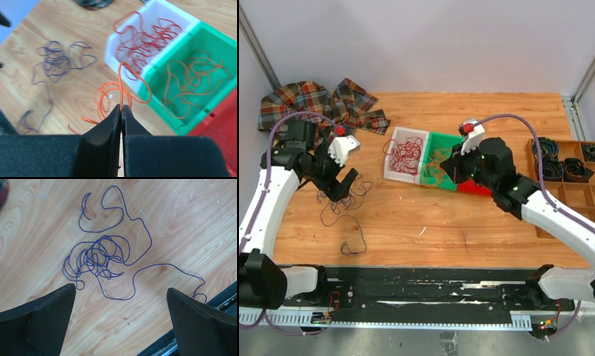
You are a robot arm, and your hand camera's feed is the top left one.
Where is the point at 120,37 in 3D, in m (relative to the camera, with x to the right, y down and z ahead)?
(0.004, -0.112, 0.345)

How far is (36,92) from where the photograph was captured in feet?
1.526

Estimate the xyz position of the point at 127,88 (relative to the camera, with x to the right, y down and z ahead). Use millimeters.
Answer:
(21, -1, 377)

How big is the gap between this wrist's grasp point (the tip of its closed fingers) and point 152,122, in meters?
0.203

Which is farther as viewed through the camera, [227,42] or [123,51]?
[123,51]

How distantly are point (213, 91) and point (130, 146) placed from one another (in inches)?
13.09

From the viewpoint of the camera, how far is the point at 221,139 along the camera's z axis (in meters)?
0.279

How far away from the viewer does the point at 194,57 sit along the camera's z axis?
13.30 inches

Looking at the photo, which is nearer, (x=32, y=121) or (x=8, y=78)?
(x=32, y=121)

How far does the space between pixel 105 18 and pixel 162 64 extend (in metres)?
0.278

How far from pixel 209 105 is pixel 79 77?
0.320 meters

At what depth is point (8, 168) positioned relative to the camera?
0.031 meters

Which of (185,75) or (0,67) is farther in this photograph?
(185,75)

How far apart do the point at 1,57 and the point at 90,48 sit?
34.3 cm

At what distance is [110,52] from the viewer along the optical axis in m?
0.362

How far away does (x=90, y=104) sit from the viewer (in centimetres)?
39.6

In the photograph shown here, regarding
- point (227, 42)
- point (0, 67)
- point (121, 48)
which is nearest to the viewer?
point (227, 42)

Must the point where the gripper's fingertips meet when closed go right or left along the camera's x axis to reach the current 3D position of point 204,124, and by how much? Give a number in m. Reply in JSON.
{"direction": "right", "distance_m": 0.125}

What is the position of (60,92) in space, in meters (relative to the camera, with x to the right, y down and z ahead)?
(-0.153, 0.010, 0.438)

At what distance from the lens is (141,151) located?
31mm

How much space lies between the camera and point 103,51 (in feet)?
1.425

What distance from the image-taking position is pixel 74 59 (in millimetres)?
459

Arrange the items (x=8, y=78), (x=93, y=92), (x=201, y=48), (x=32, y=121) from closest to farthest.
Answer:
1. (x=201, y=48)
2. (x=93, y=92)
3. (x=32, y=121)
4. (x=8, y=78)

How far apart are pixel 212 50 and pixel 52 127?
40.7 cm

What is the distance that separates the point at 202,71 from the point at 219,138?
13.7 centimetres

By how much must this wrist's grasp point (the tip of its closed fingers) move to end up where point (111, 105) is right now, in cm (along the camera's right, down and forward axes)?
(-2.0, 2.0, 22.8)

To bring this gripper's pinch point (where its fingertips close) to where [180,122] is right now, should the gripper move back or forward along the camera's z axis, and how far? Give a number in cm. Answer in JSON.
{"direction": "forward", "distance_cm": 12.2}
